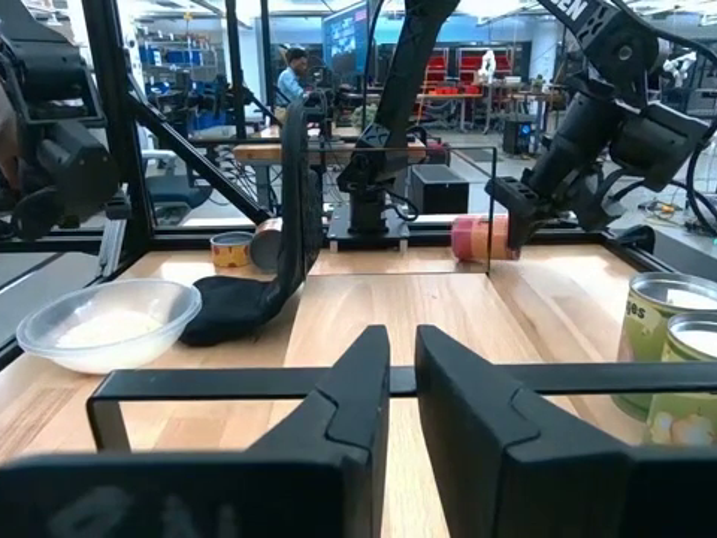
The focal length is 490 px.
What is the distance between the camera and the spot at pixel column 716, row 338?
A. 28 centimeters
B. 58 centimeters
A

What is the distance between the camera and the spot at pixel column 529, row 93?
A. 866 centimeters
B. 463 centimeters
B

What is the distance between the camera and the spot at pixel column 505, row 30?
A. 465 centimeters
B. 213 centimeters
A

What is the distance between the camera and the spot at pixel column 393, row 296?
A. 24 centimeters
B. 34 centimeters
C. 48 centimeters
D. 68 centimeters
C

What is the distance between the camera and the spot at pixel column 378, row 130?
A. 254 centimeters
B. 37 centimeters
C. 134 centimeters
D. 70 centimeters
D

